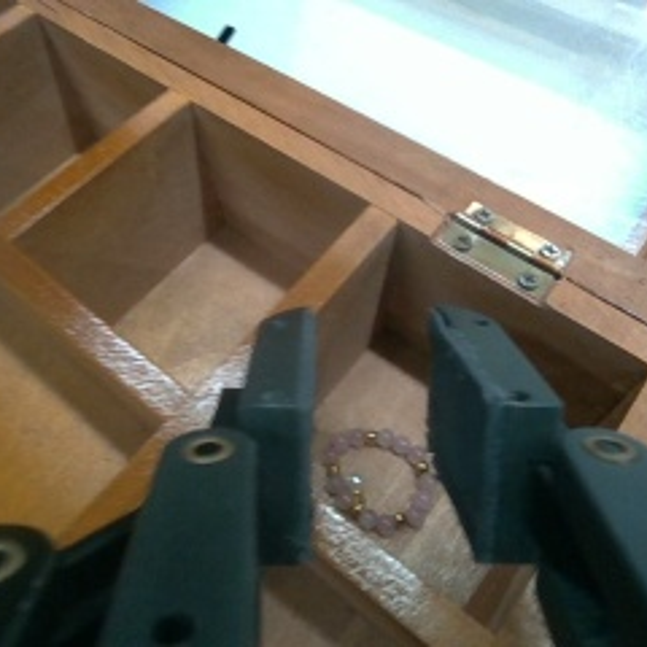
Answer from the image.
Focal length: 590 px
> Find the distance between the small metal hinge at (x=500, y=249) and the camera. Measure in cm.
12.3 cm
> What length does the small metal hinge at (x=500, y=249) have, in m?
0.026 m
